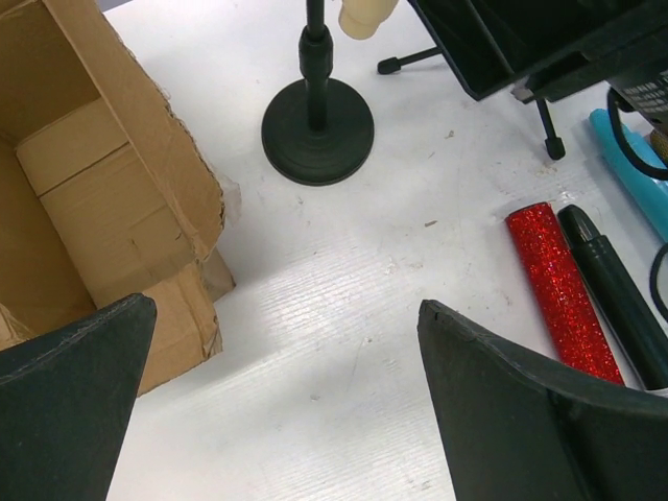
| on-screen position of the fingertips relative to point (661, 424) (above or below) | Above. |
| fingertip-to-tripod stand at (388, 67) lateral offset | Right 9.0 cm. |
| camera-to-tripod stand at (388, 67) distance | 44.7 cm. |
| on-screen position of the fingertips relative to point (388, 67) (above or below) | Below. |
